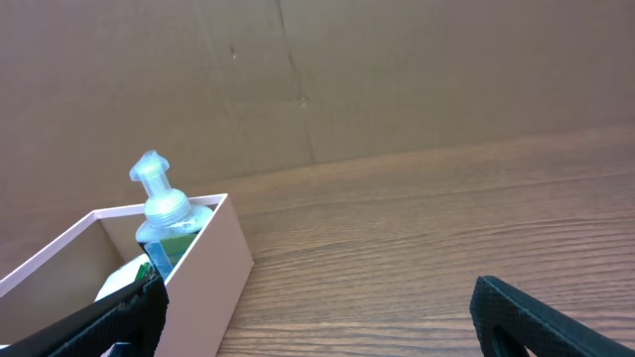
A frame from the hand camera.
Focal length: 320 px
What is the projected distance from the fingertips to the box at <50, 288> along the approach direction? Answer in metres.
0.185 metres.

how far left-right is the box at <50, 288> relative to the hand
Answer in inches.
Left: 11.1 inches.

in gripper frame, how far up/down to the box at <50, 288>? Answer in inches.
Down: 7.0 inches.

